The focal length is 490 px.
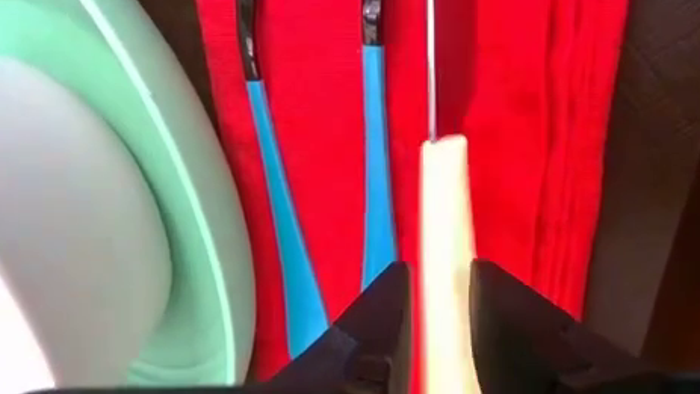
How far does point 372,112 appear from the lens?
130 millimetres

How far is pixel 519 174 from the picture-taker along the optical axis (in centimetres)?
11.6

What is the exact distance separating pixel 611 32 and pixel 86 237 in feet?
0.50

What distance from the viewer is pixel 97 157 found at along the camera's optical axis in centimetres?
16.8

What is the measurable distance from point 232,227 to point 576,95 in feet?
0.33

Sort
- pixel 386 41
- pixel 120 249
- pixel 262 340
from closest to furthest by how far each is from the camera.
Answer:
pixel 386 41, pixel 120 249, pixel 262 340

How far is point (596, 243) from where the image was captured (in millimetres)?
115

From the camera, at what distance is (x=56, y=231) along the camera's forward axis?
146mm

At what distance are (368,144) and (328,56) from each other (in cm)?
2.6

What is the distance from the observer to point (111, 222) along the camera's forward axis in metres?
0.17

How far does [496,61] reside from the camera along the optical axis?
10.7 centimetres

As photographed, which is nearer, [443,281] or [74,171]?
[443,281]

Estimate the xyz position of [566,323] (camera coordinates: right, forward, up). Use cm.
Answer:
(3.2, 7.0, -1.9)

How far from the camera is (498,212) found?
121mm

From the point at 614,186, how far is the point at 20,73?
0.612 feet

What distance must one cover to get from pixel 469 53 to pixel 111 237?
0.13 meters

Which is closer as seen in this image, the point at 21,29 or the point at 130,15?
the point at 130,15

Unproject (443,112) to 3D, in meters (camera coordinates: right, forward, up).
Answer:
(0.023, 0.120, 0.021)

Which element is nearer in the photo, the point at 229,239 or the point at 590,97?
the point at 590,97

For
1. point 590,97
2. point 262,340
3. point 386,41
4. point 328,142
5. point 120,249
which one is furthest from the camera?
point 262,340

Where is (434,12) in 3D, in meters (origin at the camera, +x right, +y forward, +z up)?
(0.020, 0.112, 0.043)

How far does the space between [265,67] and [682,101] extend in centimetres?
10.8

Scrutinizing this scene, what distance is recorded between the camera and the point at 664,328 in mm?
112
